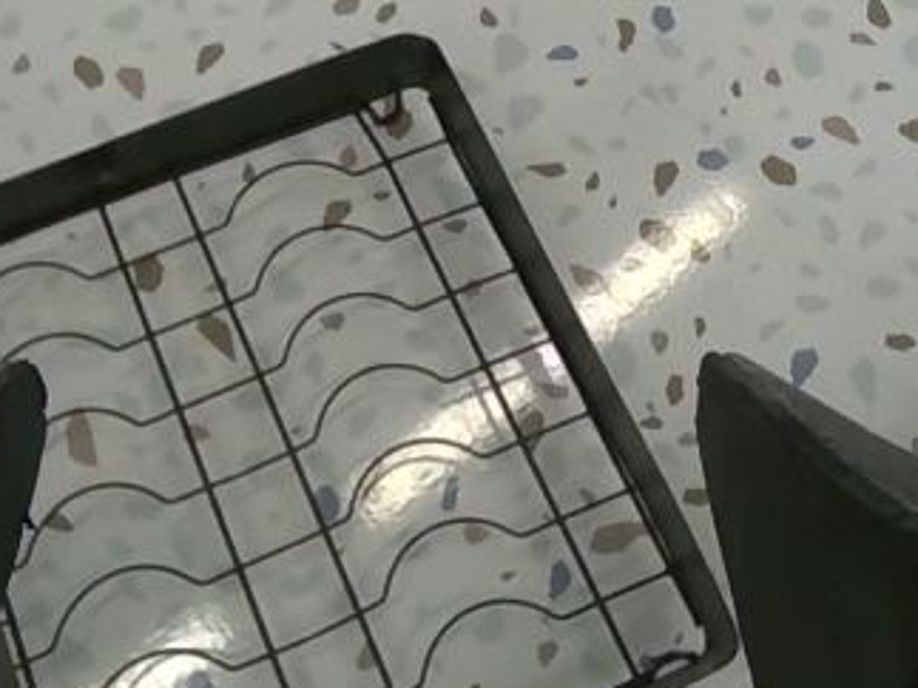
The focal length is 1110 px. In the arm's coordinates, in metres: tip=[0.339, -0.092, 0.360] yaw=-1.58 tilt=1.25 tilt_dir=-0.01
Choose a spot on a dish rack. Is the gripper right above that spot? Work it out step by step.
Dish rack: at (362, 550)
Going straight down, the gripper lands at: (412, 579)
Error right in the image ≈ -0.020 m
Error up in the image ≈ 0.012 m
Image right, in the arm's axes = (cos(yaw), sin(yaw)) = (cos(-1.58), sin(-1.58)) = (-0.009, -1.000)
Image up, in the arm's axes = (-sin(yaw), cos(yaw)) = (1.000, -0.009)
Move = error right · image right + error up · image up = -0.020 · (-0.009, -1.000) + 0.012 · (1.000, -0.009) = (0.012, 0.020) m
New position = tip + move = (0.339, -0.092) + (0.012, 0.020) = (0.351, -0.072) m
Distance to move = √(0.012² + 0.020²) = 0.023 m
Lined up (within 0.02 m)? 0.023 ≥ 0.02, so no
